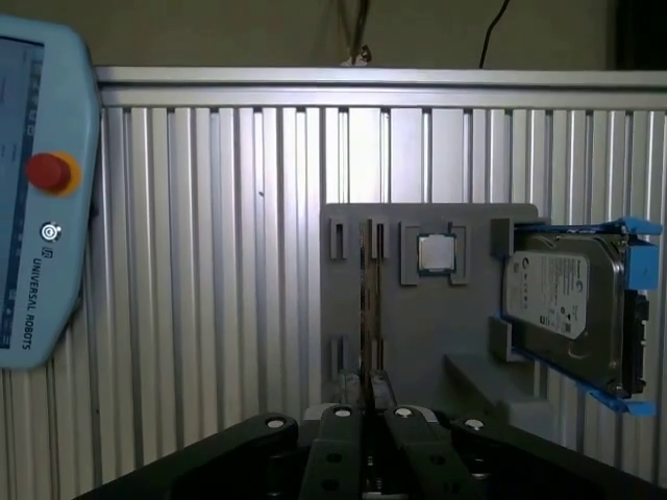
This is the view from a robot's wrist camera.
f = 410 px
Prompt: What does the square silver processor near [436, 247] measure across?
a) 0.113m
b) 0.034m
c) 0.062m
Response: b

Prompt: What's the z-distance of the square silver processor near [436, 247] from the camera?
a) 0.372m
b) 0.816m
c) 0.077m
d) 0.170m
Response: a

